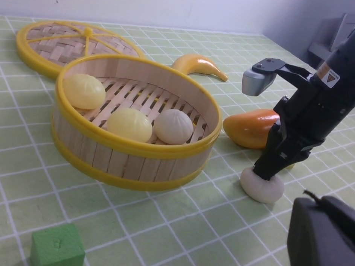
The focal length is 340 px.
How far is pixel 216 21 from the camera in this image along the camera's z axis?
1030 mm

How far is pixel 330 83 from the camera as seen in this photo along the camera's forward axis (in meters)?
0.35

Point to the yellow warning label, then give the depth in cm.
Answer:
(325,69), 36.0 cm

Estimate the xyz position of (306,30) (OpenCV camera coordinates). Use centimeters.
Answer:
(50.2, -40.3, 133.1)

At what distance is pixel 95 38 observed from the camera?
624 mm

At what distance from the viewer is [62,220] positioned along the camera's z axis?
338 millimetres

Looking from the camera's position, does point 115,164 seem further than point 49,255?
Yes

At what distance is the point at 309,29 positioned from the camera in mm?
1340

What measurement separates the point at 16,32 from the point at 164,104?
0.33 meters

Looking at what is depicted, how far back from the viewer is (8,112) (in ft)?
1.45

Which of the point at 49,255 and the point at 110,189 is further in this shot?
the point at 110,189

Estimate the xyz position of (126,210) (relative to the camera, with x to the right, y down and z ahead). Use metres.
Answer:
(-0.056, 0.085, 0.372)

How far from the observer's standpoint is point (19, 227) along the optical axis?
1.045 ft

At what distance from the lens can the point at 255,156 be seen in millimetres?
543

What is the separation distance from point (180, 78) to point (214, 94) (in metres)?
0.17

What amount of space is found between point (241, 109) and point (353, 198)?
0.26m

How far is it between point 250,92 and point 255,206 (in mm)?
157

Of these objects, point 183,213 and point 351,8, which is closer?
point 183,213
